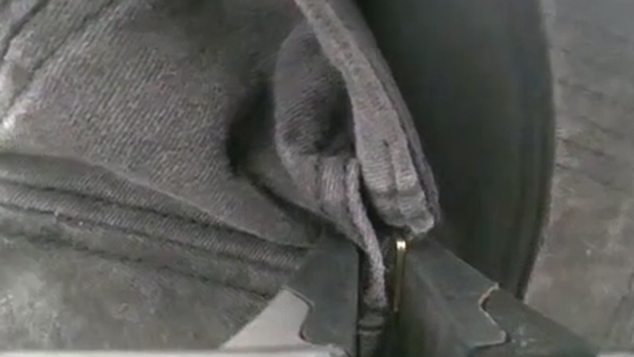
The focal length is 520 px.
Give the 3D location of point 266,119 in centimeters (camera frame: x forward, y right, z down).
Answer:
(11.3, -1.1, -1.3)

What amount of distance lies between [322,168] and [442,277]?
0.110ft

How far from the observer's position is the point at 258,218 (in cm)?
11.1

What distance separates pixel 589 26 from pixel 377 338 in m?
0.082

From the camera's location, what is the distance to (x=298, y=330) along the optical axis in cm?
6.5

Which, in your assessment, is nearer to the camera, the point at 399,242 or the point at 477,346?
the point at 477,346

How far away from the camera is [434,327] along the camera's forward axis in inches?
2.85

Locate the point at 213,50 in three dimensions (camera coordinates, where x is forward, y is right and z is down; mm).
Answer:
(108, -22, -27)

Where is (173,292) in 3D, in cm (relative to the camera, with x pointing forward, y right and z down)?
(11.3, -3.1, 2.4)

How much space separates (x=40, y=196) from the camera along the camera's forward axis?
111mm

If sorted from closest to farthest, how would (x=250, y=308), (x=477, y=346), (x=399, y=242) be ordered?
(x=477, y=346) < (x=399, y=242) < (x=250, y=308)

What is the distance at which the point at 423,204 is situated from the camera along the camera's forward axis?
0.318ft

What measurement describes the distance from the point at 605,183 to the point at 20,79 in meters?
0.131

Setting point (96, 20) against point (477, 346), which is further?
point (96, 20)

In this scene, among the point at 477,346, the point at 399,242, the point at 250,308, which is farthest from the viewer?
the point at 250,308

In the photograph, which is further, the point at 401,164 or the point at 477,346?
the point at 401,164

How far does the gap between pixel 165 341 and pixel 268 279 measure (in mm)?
25

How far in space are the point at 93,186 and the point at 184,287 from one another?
0.029 metres

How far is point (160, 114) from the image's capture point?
0.344ft

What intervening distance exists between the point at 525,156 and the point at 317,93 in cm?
4.9

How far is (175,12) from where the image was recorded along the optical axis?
0.341 ft

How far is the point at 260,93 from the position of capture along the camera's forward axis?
113mm

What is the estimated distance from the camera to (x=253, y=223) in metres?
0.111
